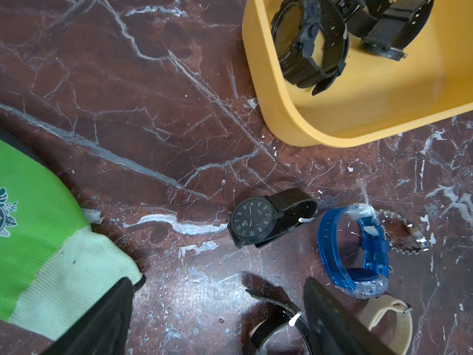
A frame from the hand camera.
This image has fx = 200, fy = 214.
Query: Looking at the fingertips, which is closer: the chunky black watch near (x=301, y=17) or the blue watch near (x=364, y=282)? Format: JSON
Result: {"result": "blue watch"}
